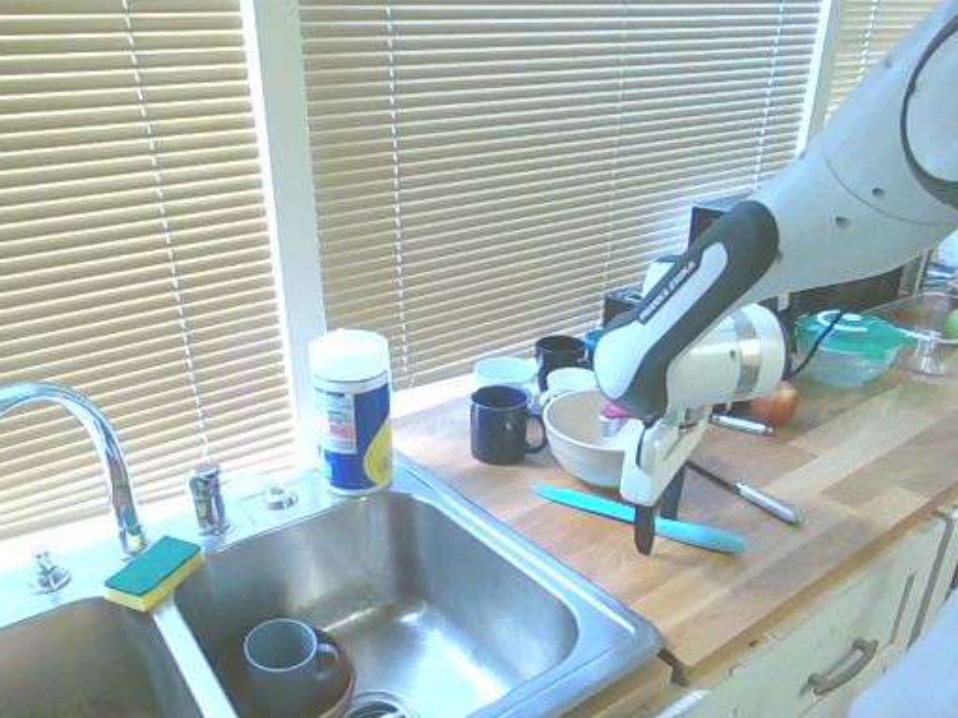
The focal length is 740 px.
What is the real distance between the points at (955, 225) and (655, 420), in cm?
35.2
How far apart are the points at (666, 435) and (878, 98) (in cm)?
41.4
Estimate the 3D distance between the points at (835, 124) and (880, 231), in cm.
7.6
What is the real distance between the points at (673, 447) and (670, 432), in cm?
4.0
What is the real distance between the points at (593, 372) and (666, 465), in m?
0.17
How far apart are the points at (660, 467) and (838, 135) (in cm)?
40.7
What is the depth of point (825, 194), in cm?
49.8
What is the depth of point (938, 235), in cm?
48.5
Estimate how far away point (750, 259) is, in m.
0.54
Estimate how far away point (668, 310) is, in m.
0.62
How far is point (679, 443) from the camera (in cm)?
84.4
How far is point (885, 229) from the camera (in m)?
0.48
